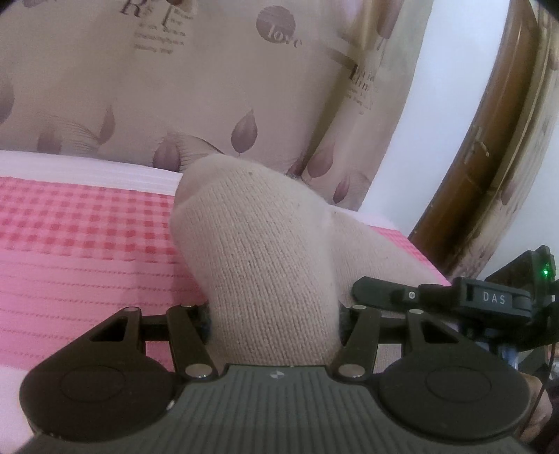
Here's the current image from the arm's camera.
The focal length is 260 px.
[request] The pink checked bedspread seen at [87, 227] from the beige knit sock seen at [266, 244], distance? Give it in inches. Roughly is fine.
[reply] It comes to 10 inches.
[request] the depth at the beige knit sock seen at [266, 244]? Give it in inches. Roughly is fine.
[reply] The camera is 4 inches from the beige knit sock seen at [266, 244].
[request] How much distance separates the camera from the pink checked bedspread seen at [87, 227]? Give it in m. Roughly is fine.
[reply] Around 0.25 metres.
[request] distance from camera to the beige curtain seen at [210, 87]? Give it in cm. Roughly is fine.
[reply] Close to 40 centimetres.
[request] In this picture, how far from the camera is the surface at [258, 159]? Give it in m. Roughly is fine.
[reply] It's roughly 0.52 metres from the lens.
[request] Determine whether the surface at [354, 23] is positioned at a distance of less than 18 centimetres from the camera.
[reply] No
